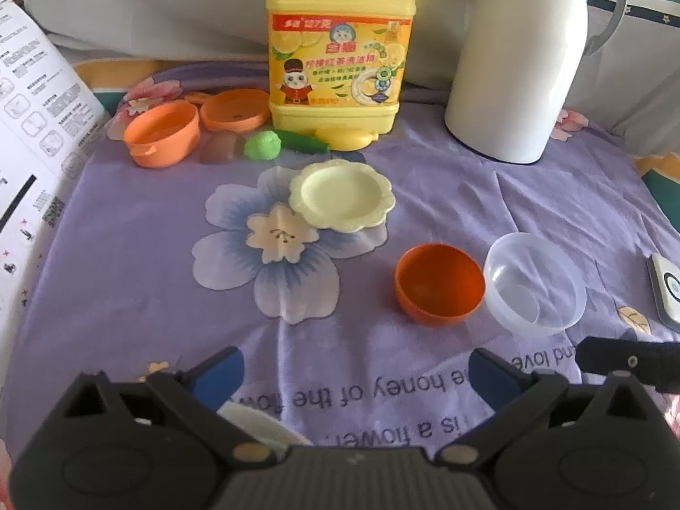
**Seen from the camera, which is farther off, the orange bowl near <440, 285> or the worktop near <565, 207>?**
The worktop.

**What distance separates the soap jug near <339, 49> from the camera? Roughly is fine.**
12 inches.

**Ignore everything else; how wide is the pale yellow plate near <342, 195>? Roughly is fine.**
4 inches.

